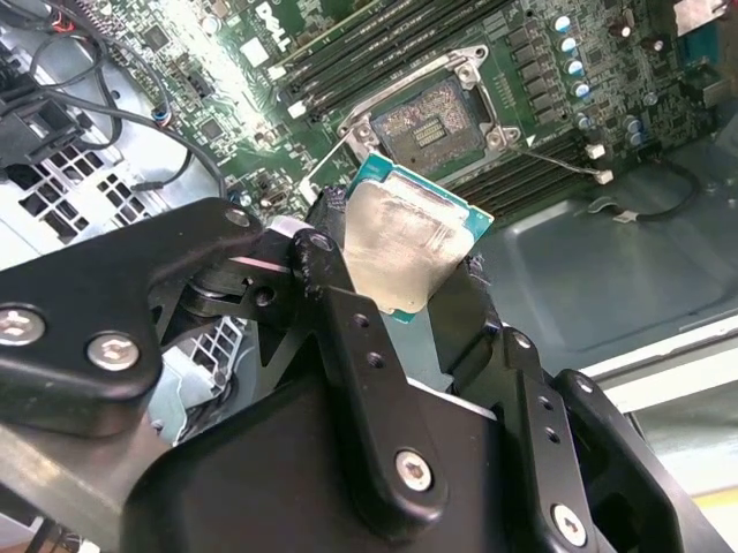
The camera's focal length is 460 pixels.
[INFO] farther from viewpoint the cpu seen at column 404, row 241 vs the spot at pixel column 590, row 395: cpu seen at column 404, row 241
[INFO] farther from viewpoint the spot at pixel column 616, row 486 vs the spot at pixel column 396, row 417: spot at pixel column 616, row 486
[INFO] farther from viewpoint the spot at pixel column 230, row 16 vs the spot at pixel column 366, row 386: spot at pixel column 230, row 16
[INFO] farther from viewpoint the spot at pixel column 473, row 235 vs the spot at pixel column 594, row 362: spot at pixel column 594, row 362
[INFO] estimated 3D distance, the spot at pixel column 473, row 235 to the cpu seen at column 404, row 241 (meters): 0.022
